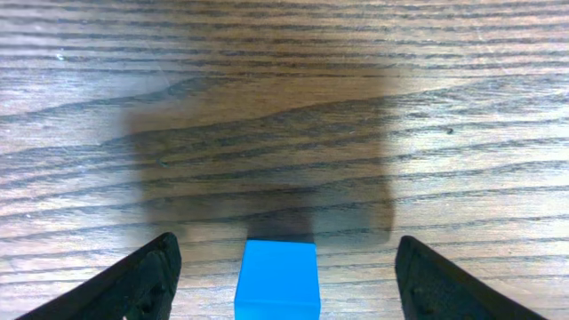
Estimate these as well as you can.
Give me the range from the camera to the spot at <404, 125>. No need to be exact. Estimated at 0.09 m.
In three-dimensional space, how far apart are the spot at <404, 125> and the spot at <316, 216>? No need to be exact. roughly 0.04 m
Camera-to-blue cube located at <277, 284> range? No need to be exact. About 0.09 m from the camera.
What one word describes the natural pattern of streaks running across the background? Woodgrain
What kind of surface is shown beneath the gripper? A brown wooden surface
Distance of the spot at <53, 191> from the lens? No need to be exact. Somewhere near 0.10 m.
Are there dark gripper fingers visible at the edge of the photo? Yes, two dark gripper fingers are visible.
